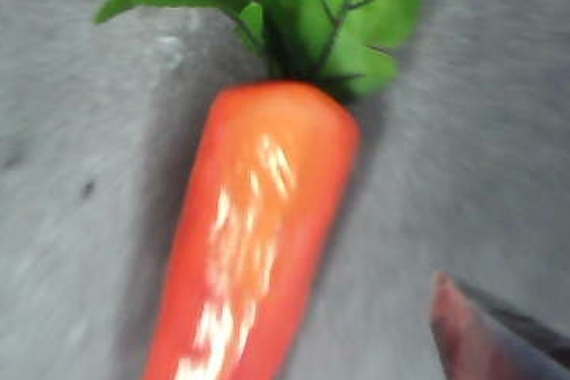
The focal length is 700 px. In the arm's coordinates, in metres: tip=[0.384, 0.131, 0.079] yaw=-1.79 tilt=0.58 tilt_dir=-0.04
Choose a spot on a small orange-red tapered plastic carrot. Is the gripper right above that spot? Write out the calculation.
Small orange-red tapered plastic carrot: pixel (241, 236)
Where the gripper would land: (203, 292)
Error right in the image ~ 0.008 m
Error up in the image ~ 0.013 m
Image right, in the arm's axes = (cos(yaw), sin(yaw)) = (cos(-1.79), sin(-1.79)) = (-0.217, -0.976)
Image up, in the arm's axes = (-sin(yaw), cos(yaw)) = (0.976, -0.217)
Move = error right * image right + error up * image up = 0.008 * (-0.217, -0.976) + 0.013 * (0.976, -0.217) = (0.011, -0.011) m
Goal = tip + move = (0.384, 0.131) + (0.011, -0.011) = (0.395, 0.120) m
Length of the move = sqrt(0.011**2 + (-0.011)**2) = 0.016 m
Lined up (within 0.02 m)? 0.016 < 0.02, so yes
